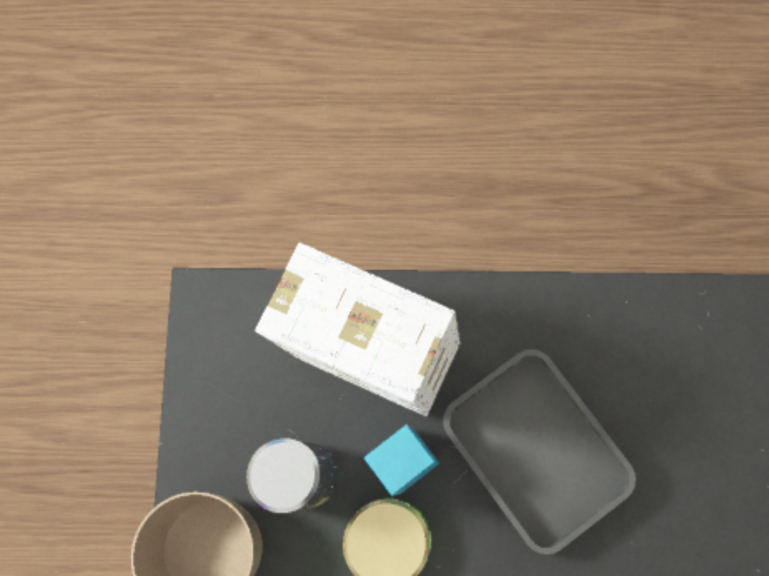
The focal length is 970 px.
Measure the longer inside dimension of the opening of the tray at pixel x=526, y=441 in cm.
16.6

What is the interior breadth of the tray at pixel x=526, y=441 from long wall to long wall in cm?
11.7

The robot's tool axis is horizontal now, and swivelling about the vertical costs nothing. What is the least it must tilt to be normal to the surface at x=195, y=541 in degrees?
90

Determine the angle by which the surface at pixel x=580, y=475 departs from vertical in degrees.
90

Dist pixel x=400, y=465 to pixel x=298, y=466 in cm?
9.3

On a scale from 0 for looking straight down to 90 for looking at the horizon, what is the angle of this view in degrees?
12

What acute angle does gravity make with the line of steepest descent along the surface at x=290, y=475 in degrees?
90

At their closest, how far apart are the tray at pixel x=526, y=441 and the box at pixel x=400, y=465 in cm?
2.4

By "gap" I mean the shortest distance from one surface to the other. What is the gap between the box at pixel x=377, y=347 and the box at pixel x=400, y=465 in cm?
1.8

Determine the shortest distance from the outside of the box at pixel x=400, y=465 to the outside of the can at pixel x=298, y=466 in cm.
3.9

